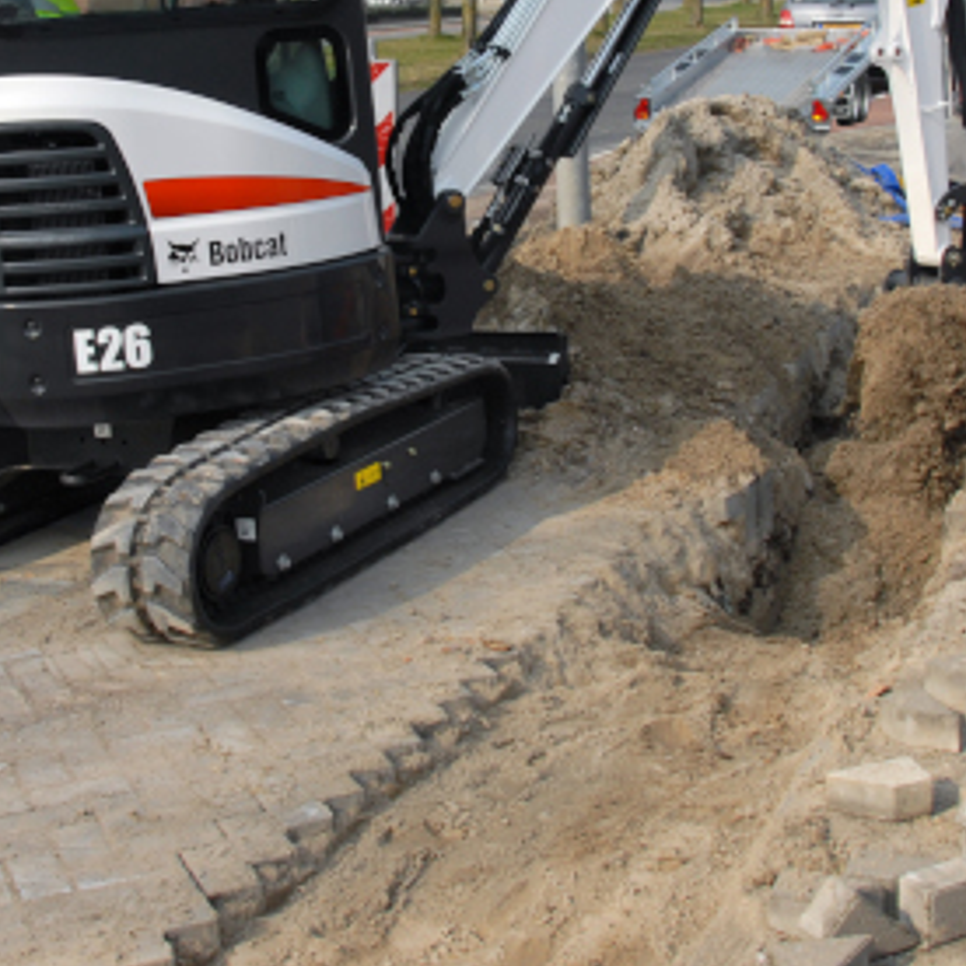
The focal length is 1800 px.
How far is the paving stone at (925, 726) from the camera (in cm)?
420.7
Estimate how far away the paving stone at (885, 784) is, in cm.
385.2
